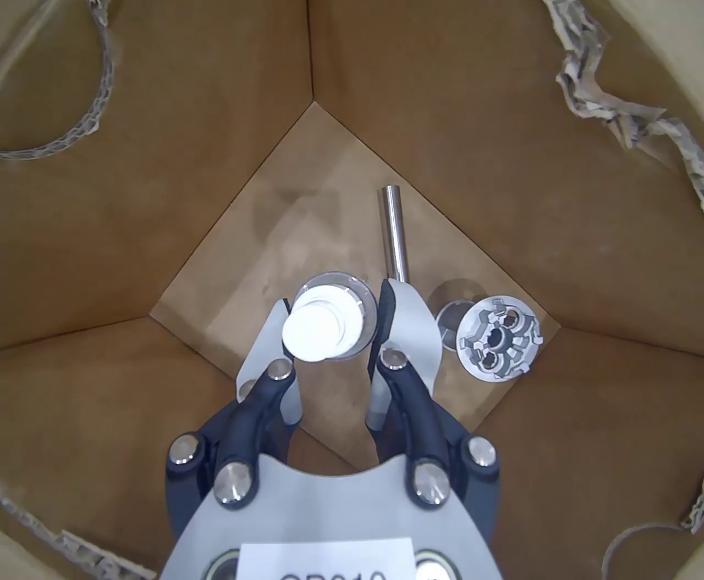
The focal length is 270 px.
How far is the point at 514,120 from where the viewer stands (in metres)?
0.10

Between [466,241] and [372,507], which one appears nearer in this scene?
[372,507]

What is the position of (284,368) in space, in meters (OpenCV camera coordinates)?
(-0.018, 0.024, 0.087)

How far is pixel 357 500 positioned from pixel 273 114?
0.683 ft

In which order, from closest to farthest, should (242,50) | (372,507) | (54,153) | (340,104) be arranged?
1. (372,507)
2. (54,153)
3. (242,50)
4. (340,104)

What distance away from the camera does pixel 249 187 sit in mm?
213

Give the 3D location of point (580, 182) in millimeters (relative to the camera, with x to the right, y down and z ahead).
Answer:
(98, -47, 102)

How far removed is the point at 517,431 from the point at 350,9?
302 mm

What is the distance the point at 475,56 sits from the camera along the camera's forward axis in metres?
0.09

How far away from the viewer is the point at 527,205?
136 mm

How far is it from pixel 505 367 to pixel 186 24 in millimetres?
246

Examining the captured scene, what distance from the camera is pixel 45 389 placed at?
0.12 m

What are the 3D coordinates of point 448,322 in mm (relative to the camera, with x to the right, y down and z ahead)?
(83, 23, 208)

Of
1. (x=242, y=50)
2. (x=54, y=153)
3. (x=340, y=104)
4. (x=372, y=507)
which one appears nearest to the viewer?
(x=372, y=507)

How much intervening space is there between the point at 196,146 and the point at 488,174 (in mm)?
155

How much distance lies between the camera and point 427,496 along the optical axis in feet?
0.20

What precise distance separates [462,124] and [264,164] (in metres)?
0.15

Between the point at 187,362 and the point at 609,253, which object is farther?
the point at 187,362

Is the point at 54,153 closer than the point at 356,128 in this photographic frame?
Yes

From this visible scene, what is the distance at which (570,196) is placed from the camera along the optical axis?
111 mm

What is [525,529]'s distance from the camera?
6.60 inches

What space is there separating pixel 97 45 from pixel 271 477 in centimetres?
13.6

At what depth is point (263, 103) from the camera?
0.514 feet
